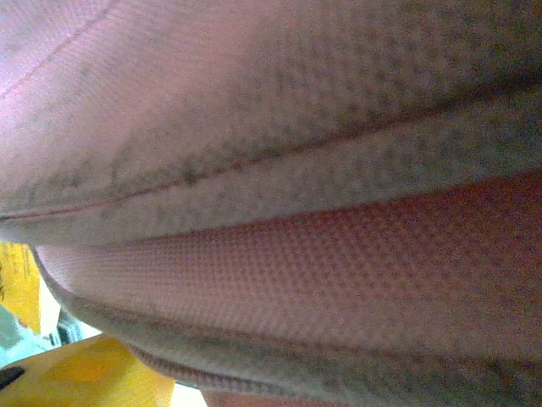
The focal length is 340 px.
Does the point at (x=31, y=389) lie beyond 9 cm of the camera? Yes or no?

no

